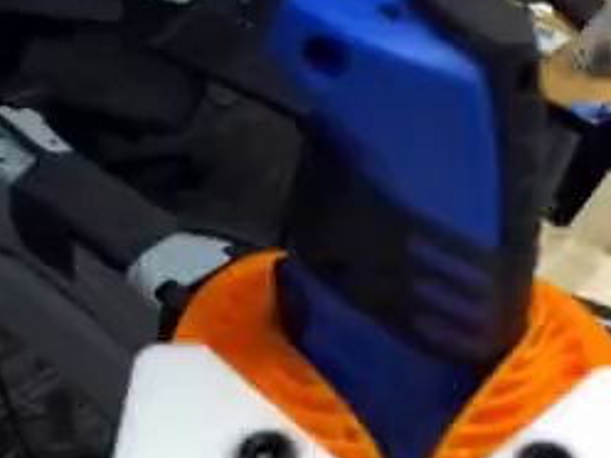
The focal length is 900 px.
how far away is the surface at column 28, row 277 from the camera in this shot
about 524 mm

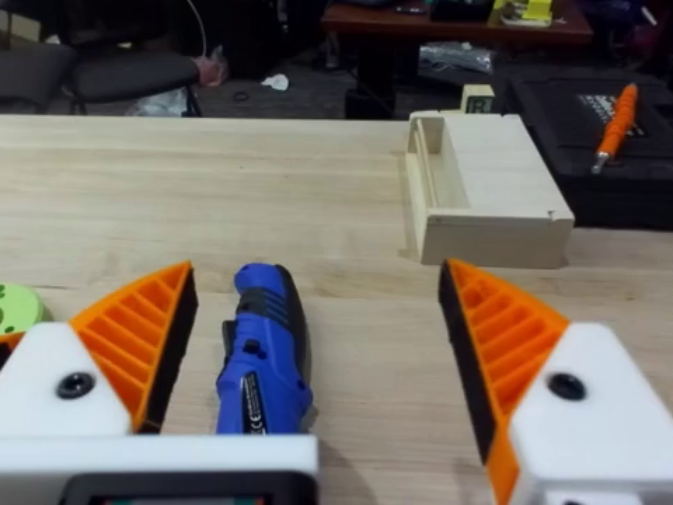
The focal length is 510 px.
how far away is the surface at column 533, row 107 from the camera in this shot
about 543 mm

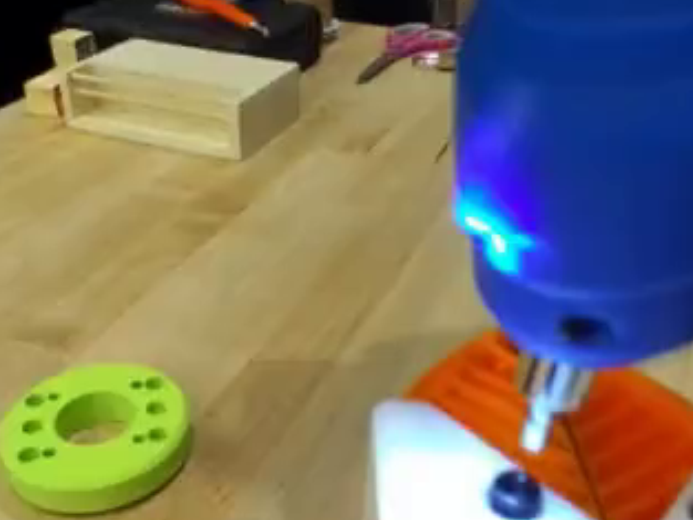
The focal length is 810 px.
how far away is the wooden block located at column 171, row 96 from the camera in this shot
about 703 mm

